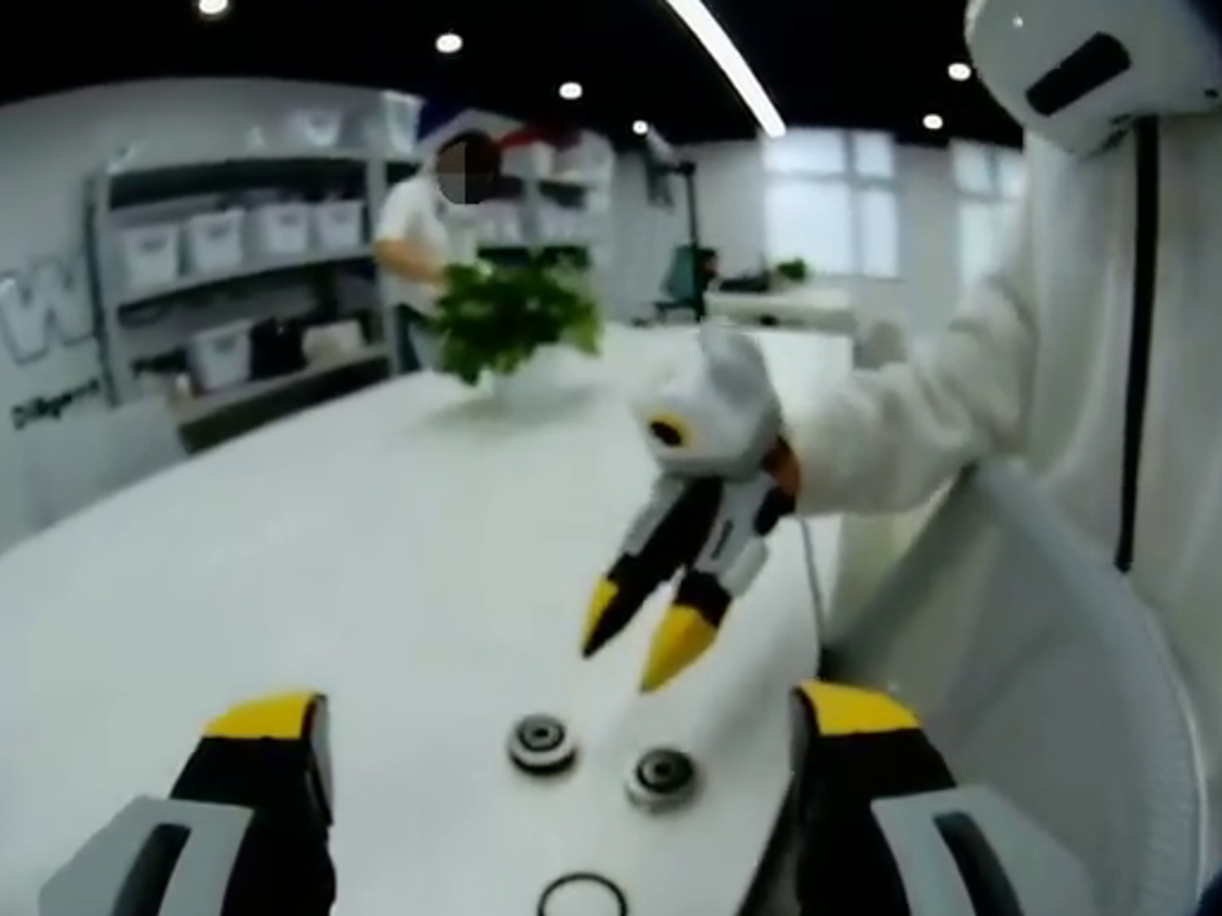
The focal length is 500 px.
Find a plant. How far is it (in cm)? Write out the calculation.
Location: (499, 312)
Endpoints: (436, 331), (586, 293)
Size in pixels = √((586 − 436)² + (331 − 293)²) = 155 px
Real size ≈ 28.8 cm
Depth = focal length × real size / size in pixels = 500 × 28.8 / 155 = 92.9 cm
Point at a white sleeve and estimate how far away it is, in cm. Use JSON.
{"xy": [879, 442], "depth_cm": 29.5}
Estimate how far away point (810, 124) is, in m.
3.794
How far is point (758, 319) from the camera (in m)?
3.177
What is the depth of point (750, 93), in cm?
318.7
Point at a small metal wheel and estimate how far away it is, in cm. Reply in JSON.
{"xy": [542, 751], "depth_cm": 26.8}
